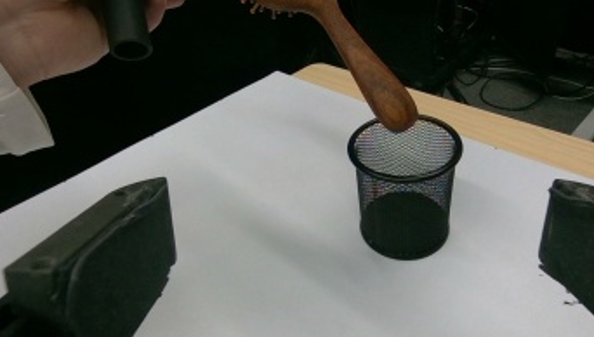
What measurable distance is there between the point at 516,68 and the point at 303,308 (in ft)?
6.308

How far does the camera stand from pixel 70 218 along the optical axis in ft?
1.483

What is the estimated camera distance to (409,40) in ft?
5.412

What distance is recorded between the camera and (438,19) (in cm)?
162.7

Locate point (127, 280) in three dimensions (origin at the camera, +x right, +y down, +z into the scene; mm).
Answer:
(-30, 20, 70)

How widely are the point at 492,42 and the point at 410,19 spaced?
61.7 cm

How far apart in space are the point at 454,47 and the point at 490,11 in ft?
0.978

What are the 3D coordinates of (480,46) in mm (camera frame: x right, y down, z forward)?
(931, -622, 1845)

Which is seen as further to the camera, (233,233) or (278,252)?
(233,233)

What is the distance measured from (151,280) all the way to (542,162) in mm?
462

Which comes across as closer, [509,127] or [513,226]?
[513,226]

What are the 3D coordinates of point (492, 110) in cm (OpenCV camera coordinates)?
(84.6, -25.2, 157.2)

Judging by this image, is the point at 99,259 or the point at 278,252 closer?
the point at 99,259

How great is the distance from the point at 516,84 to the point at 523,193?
5.288ft

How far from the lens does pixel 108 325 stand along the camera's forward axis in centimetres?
6.5

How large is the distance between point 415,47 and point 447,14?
0.795ft

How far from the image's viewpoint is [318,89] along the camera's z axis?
598mm

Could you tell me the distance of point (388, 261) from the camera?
33.0cm

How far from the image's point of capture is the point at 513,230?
32.9 centimetres

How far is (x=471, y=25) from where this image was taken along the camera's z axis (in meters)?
1.842

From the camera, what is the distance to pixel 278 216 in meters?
0.397

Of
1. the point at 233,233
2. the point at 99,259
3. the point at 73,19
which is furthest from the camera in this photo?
the point at 233,233

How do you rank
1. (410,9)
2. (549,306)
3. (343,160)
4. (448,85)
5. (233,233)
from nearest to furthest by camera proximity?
1. (549,306)
2. (233,233)
3. (343,160)
4. (410,9)
5. (448,85)
